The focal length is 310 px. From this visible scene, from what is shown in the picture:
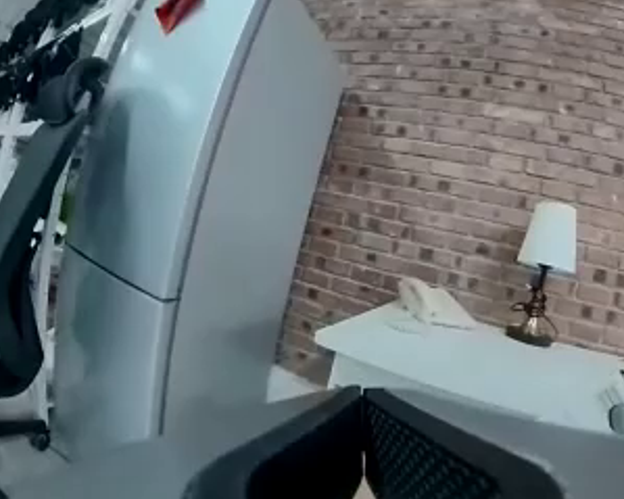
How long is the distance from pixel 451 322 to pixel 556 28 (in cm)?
111.2

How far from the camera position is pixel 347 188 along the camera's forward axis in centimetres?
109.9

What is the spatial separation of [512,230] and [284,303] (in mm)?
786

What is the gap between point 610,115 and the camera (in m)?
0.703

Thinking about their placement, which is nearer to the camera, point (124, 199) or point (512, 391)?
point (512, 391)

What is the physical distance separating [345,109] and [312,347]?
895 mm

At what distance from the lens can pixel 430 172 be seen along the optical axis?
97.1 cm

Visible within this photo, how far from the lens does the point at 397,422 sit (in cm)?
8.2

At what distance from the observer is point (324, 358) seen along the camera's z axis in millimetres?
1098

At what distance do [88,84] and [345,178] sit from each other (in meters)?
0.834

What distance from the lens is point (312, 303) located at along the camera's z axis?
3.715 ft

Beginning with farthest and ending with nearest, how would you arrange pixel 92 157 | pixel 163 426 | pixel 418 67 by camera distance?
pixel 418 67
pixel 92 157
pixel 163 426

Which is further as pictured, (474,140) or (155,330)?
(474,140)

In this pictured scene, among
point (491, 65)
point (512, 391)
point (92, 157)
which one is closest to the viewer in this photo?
point (512, 391)

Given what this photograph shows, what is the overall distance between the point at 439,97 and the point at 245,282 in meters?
0.884

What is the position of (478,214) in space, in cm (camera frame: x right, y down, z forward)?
(52.0, -11.1, 89.6)

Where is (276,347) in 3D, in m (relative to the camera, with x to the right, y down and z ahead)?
(-0.139, 0.373, 1.182)

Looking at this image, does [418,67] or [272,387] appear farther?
[272,387]

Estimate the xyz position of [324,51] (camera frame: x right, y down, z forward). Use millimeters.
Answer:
(26, -623, 891)

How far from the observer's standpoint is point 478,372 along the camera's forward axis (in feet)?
1.445

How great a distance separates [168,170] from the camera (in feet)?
2.072

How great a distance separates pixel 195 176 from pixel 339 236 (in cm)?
59.9

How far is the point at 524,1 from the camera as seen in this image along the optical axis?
82.7 cm
